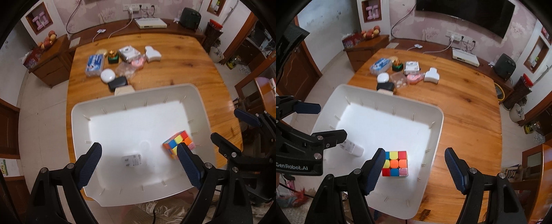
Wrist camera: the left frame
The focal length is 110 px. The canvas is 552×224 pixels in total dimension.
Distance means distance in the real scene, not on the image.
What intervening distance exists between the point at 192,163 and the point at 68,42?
1388 millimetres

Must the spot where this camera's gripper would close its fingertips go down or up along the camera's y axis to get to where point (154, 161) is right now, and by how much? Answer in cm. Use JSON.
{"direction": "down", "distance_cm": 8.7}

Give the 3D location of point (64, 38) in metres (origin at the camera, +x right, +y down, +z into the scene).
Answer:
(-0.788, -0.832, 0.705)

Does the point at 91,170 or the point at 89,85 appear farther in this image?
the point at 89,85

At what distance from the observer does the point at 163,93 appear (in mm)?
250

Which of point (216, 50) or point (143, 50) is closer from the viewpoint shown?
point (143, 50)

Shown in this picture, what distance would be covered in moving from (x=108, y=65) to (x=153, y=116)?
24.3cm

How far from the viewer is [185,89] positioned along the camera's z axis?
0.808 feet

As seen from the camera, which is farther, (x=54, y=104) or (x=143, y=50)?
(x=54, y=104)

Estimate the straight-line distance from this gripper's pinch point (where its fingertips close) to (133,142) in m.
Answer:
0.148

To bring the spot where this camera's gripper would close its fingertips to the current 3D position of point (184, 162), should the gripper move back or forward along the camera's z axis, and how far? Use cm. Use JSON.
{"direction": "back", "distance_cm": 4.7}

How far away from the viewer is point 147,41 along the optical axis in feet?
1.258

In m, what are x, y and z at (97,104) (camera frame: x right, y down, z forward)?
(-0.095, -0.024, 0.235)

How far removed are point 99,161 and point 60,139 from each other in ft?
3.089

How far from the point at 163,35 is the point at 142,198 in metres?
0.623

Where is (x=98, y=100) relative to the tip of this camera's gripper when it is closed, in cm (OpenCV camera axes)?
(-8.6, -6.6, 8.7)

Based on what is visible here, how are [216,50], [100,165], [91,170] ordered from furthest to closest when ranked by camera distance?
[216,50] > [100,165] > [91,170]

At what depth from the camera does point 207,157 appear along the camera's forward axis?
0.706 ft

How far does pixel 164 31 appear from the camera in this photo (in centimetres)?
83.7

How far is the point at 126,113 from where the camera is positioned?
0.294 meters

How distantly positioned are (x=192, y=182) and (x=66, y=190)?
0.088 m

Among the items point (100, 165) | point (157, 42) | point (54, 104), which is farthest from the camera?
point (54, 104)

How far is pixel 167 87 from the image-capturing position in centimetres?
22.9

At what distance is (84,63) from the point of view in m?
0.346

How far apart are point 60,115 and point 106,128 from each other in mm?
1004

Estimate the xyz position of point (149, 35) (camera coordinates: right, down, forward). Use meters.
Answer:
(0.055, -0.381, 0.400)

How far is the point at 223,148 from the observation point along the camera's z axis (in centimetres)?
9.5
